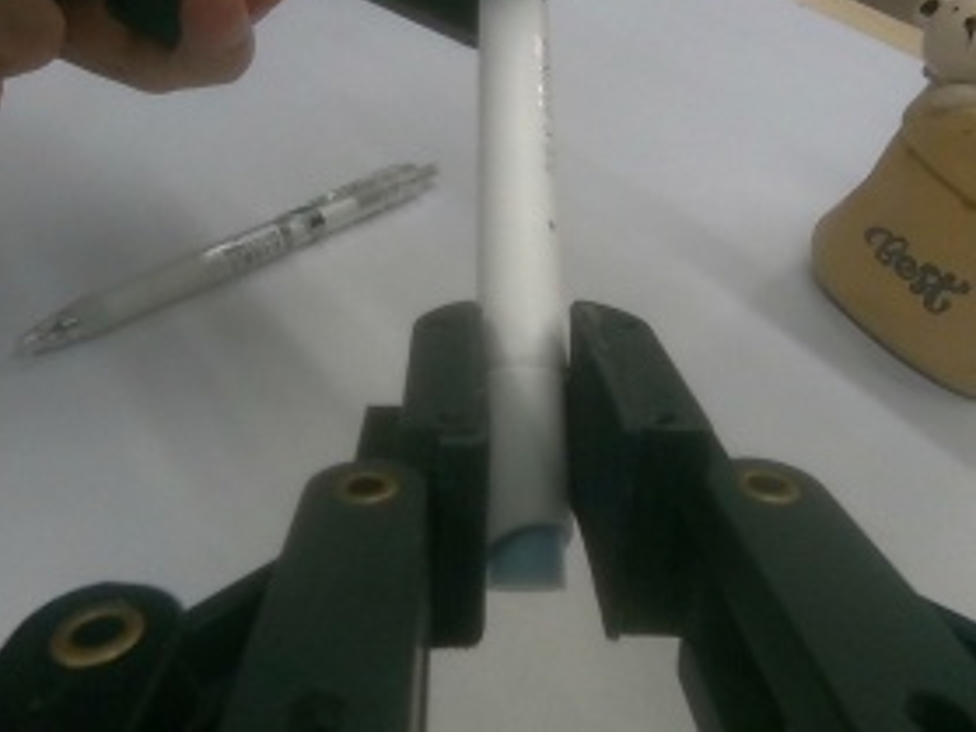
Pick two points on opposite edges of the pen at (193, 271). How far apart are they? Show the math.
Physical size ≈ 14.7 cm
Opposite edges: (17, 348), (435, 168)
Apparent size = √((435 - 17)² + (348 - 168)²) = 455 px
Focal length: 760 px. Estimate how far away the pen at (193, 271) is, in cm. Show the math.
Distance from the camera = focal length · physical size / apparent size = 760 · 14.7 / 455 = 24.6 cm
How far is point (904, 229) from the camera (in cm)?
22.2
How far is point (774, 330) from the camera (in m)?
0.25
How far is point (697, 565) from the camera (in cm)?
6.8
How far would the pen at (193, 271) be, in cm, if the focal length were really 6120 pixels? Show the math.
Distance from the camera = focal length · physical size / apparent size = 6120 · 14.7 / 455 = 197.7 cm
